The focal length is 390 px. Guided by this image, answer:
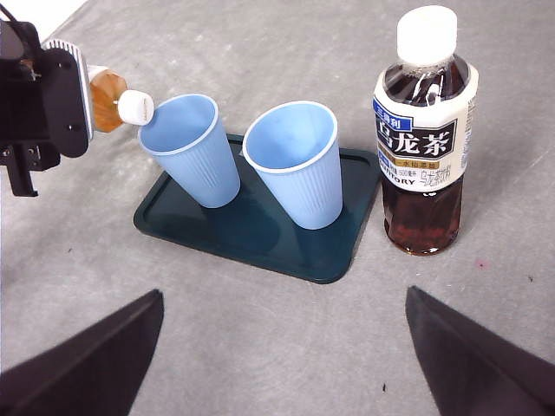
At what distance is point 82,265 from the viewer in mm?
450

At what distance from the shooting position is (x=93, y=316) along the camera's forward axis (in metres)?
0.407

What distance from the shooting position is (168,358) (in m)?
0.361

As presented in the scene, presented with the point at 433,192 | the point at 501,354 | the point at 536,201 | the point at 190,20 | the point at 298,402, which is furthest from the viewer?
the point at 190,20

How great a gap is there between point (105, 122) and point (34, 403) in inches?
14.39

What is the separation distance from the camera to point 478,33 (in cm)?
51.0

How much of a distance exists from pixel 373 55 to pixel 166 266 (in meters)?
0.387

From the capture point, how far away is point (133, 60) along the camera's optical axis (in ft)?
2.287

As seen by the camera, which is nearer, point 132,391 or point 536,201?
point 132,391

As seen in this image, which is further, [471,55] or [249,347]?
[471,55]

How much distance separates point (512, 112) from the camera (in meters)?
0.424

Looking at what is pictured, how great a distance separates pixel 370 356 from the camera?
31.8cm

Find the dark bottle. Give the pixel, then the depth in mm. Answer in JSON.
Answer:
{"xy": [424, 147], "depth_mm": 244}

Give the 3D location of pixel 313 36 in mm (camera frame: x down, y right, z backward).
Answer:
(-261, 45, -602)

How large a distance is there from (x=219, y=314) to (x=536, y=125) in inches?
14.73

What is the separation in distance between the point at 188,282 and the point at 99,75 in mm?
214

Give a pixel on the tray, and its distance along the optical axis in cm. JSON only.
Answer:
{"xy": [261, 248], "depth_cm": 40.0}

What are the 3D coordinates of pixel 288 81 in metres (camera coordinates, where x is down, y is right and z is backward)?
(-0.178, 0.006, -0.555)

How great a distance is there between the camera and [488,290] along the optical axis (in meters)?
0.325
